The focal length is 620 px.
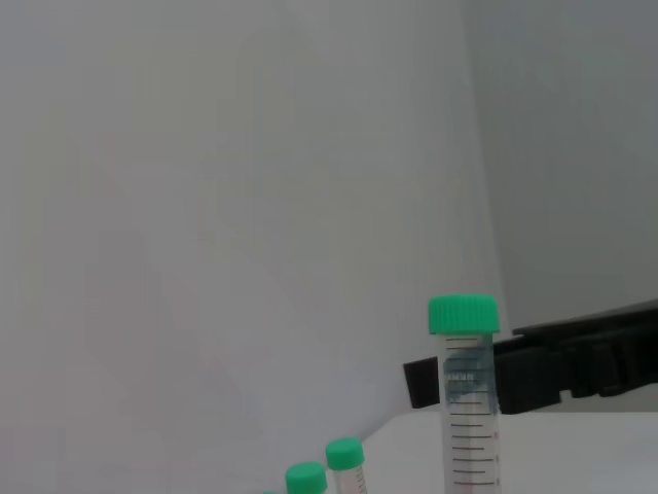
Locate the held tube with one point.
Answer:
(465, 407)

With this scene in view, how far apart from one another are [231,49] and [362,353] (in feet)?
1.184

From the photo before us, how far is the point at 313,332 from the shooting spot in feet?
2.167

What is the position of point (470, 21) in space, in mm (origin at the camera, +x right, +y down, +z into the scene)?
(253, -392, 1081)

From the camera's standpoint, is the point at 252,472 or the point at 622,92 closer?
the point at 252,472

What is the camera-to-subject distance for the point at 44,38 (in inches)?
18.11

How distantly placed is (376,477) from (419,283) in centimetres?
33.7

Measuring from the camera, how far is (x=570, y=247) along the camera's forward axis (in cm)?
102.3

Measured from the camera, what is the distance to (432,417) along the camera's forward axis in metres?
0.718

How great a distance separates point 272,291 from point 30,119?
26.9 centimetres

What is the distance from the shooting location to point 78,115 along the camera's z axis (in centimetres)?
47.3

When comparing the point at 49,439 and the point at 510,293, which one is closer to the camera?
the point at 49,439

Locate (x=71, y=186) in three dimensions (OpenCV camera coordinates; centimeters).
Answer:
(-18.3, -4.6, 46.2)

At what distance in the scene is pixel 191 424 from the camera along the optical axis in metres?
0.522

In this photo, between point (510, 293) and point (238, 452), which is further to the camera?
point (510, 293)

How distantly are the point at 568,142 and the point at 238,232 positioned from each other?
0.651 meters

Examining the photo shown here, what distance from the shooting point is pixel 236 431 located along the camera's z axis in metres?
0.560

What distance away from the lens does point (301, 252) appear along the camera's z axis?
26.00 inches
